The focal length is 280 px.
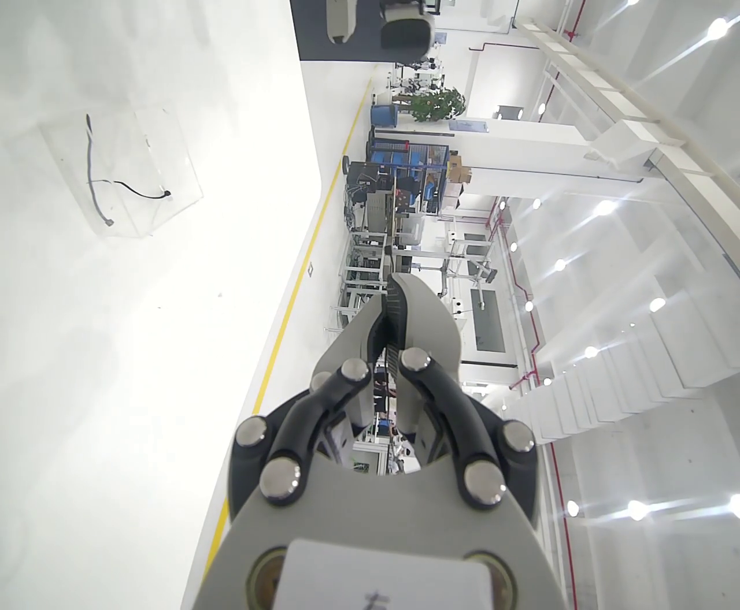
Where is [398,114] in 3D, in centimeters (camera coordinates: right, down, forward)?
(40.6, -358.5, 542.6)

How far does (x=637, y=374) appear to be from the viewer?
334.3 centimetres

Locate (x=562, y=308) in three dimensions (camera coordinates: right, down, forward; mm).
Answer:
(3540, 271, 5299)

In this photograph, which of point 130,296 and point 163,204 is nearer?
point 130,296

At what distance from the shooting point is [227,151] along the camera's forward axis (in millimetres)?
384

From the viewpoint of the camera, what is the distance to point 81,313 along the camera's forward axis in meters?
0.211

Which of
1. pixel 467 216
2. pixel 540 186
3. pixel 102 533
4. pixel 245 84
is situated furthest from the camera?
pixel 467 216

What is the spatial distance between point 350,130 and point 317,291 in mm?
2582

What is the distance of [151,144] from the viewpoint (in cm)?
26.0

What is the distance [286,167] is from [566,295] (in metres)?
5.969

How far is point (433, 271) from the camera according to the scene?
17.906 feet

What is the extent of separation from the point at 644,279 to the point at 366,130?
4.966 m

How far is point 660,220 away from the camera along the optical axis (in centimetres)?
348.1

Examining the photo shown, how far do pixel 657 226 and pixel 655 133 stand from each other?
1195 mm

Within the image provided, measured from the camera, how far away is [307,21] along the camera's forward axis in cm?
135.3

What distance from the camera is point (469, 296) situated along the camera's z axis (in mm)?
6721

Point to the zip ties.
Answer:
(89, 180)

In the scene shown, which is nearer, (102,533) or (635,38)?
(102,533)
